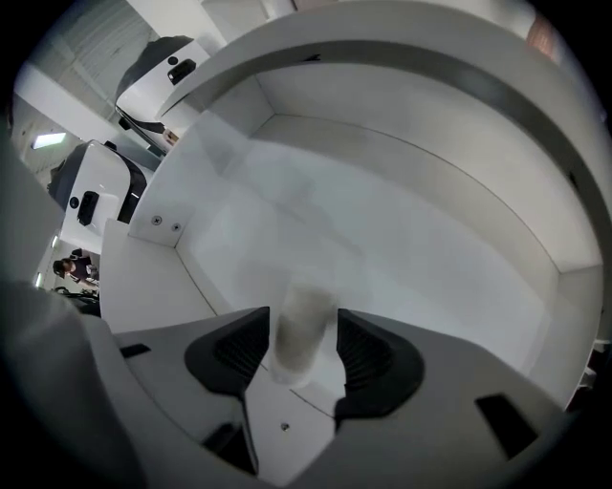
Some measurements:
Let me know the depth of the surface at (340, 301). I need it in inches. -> 4.1 in
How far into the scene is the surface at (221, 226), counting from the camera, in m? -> 0.161 m
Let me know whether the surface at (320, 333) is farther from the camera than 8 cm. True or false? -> True
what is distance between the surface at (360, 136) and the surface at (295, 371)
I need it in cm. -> 23.6 cm
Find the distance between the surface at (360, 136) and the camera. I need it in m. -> 0.125 m
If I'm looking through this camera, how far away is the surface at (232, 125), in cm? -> 15.6 cm
